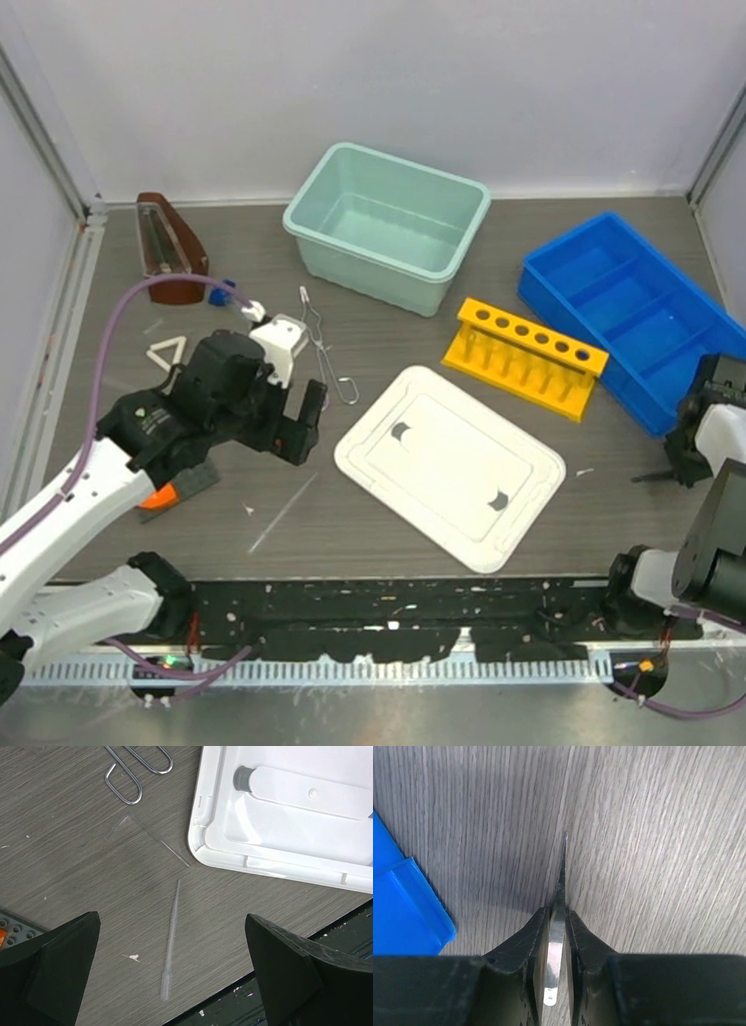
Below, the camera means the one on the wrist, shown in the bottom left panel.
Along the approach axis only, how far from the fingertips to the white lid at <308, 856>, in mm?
149 millimetres
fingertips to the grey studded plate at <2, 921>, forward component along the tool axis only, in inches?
2.8 inches
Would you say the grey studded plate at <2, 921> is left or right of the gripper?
left
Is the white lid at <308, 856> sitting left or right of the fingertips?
right
